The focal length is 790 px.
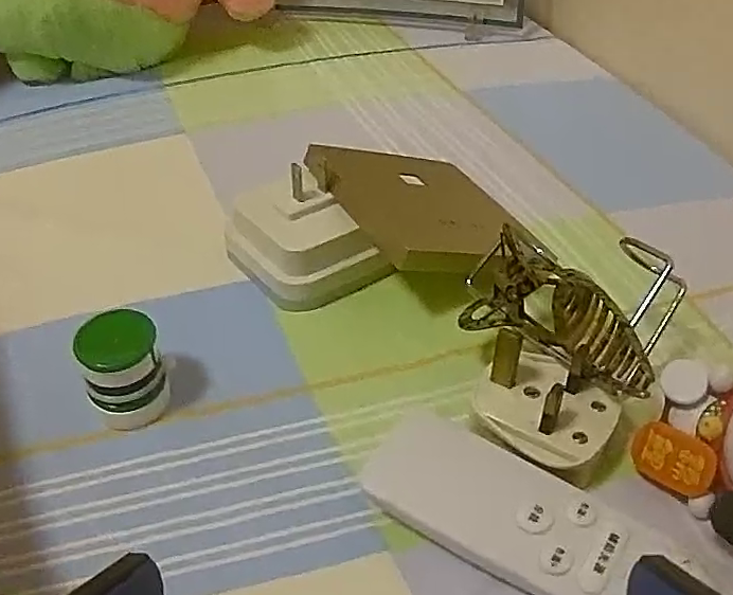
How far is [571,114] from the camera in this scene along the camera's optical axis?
470 millimetres

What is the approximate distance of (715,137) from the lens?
1.484ft

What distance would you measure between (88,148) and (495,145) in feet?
0.763

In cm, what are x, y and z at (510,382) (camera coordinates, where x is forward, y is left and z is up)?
(26.6, -4.9, -2.9)

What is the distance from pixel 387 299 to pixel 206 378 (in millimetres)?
84

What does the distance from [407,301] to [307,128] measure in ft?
0.524

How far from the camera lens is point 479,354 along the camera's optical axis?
1.013ft

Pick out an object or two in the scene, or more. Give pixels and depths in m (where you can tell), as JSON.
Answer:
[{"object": "tan card", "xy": [407, 202], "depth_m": 0.338}, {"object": "green-capped bottle", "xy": [120, 372], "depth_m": 0.262}, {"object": "wire fish model", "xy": [567, 320]}, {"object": "white charger", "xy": [298, 245], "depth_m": 0.317}]

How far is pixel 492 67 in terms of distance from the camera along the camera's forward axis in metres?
0.519

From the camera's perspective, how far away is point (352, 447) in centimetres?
27.2

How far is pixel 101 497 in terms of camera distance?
0.830 feet

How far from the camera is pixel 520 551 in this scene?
22.0cm

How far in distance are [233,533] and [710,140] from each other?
378mm

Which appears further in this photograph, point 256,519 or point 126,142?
point 126,142

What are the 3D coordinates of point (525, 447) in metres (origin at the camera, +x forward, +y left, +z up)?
(0.249, -0.051, -0.048)

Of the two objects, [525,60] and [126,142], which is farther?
[525,60]

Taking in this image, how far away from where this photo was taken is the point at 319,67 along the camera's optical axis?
51.3 centimetres

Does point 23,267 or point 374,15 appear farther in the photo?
point 374,15
